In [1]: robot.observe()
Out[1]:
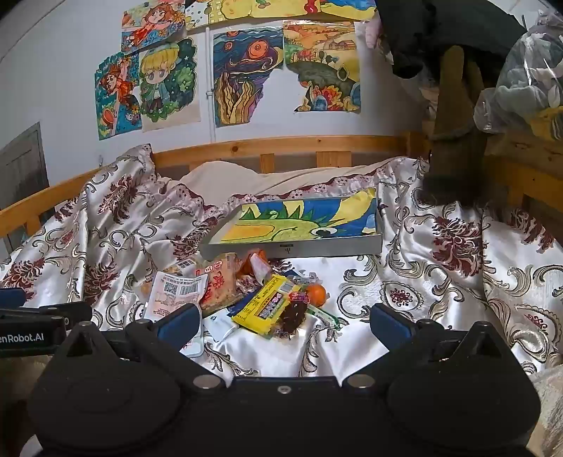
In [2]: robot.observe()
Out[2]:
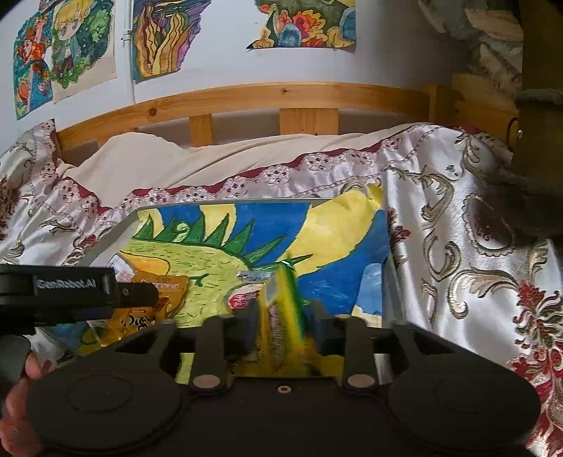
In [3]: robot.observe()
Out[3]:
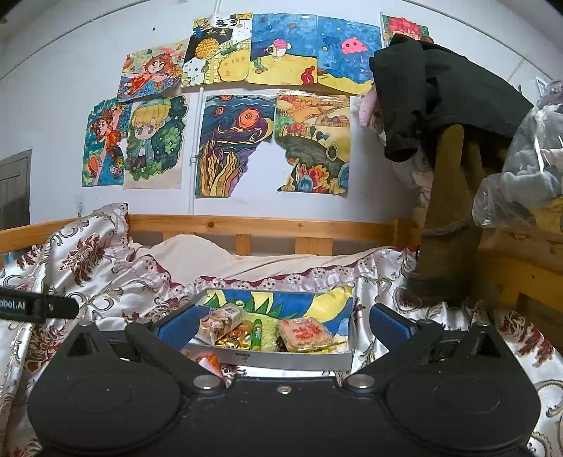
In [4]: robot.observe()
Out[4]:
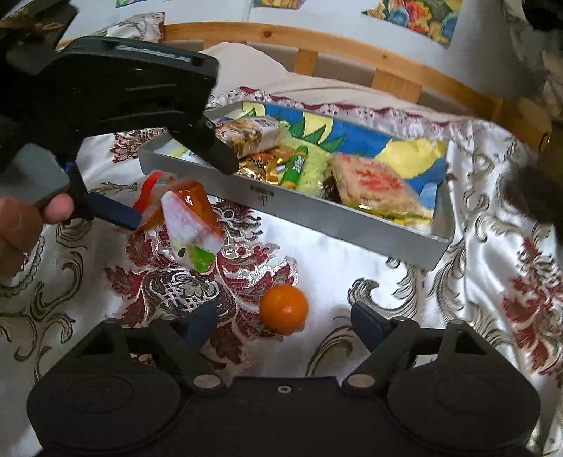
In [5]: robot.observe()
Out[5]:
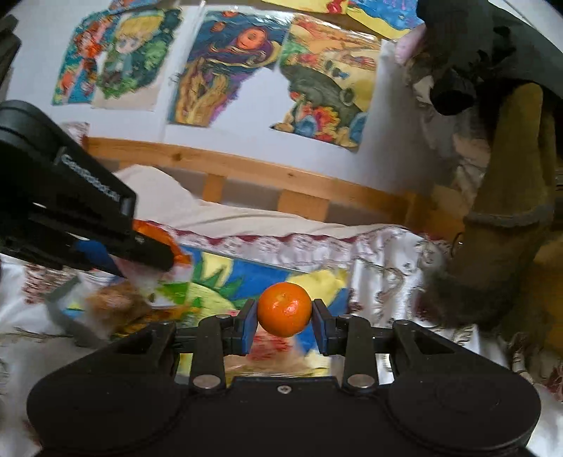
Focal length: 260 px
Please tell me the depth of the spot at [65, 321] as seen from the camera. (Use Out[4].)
The distance from the camera to the spot at [65, 321] comes out to 13.7 centimetres.
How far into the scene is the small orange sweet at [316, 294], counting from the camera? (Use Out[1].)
Seen from the camera, the small orange sweet at [316, 294] lies at a depth of 36.9 centimetres.
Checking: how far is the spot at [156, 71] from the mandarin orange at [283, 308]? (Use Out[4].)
Straight-line distance, the spot at [156, 71] to the mandarin orange at [283, 308]: 15.0 centimetres.
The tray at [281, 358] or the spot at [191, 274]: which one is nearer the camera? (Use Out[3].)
Between the tray at [281, 358] and the spot at [191, 274], the one closer to the camera is the tray at [281, 358].
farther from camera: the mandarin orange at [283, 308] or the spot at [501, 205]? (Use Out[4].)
Of the mandarin orange at [283, 308] and the spot at [501, 205], the one with the larger depth is the spot at [501, 205].
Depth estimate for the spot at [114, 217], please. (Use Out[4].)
The estimated depth of the spot at [114, 217] from the camera is 17.5 centimetres.
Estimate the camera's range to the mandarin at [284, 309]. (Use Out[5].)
In camera coordinates, the mandarin at [284, 309] has a depth of 12.9 centimetres.
